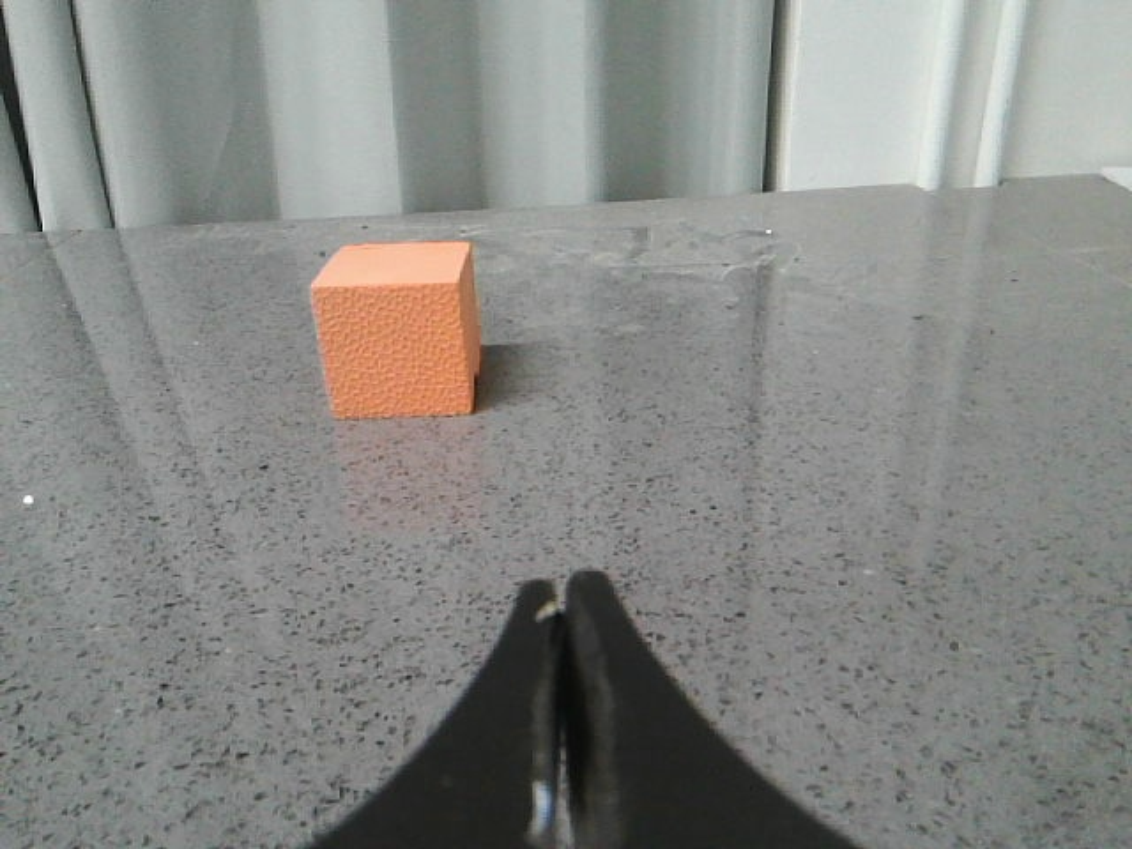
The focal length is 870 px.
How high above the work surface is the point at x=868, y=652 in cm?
0.0
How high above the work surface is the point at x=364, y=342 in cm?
3.5
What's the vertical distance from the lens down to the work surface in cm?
16.4
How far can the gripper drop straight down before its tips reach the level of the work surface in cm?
8.5
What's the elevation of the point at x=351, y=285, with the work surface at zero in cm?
5.9
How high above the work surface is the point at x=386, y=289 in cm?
5.7
